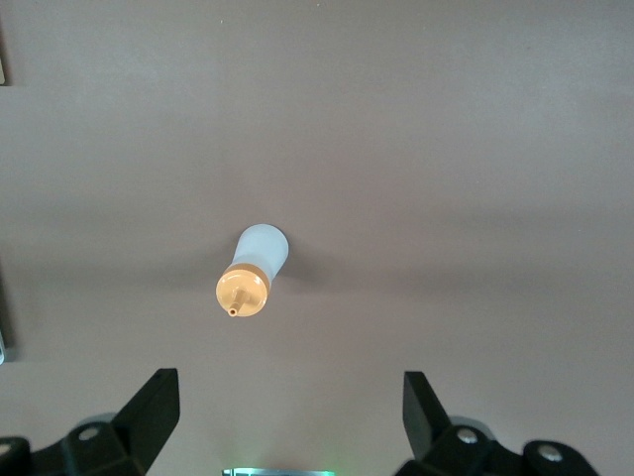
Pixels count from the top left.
Q: Measure the straight-line distance from the point at column 219, row 119 to the point at column 559, row 446.
[A] 68.4 cm
[B] 48.5 cm
[C] 24.4 cm
[D] 34.4 cm
A: [B] 48.5 cm
Q: Find the depth of the point at column 92, row 281.
[A] 55.9 cm
[B] 29.6 cm
A: [A] 55.9 cm
Q: The point at column 559, row 446 — depth?
[A] 19.7 cm
[B] 9.6 cm
A: [B] 9.6 cm
Q: Give me the range from the camera to the point at column 219, row 119.
[A] 23.9 cm
[B] 11.6 cm
[C] 49.2 cm
A: [C] 49.2 cm
Q: For the point at column 587, row 108 and the point at column 37, row 436, whose distance to the camera is larger?
[A] the point at column 37, row 436
[B] the point at column 587, row 108
A: [A] the point at column 37, row 436
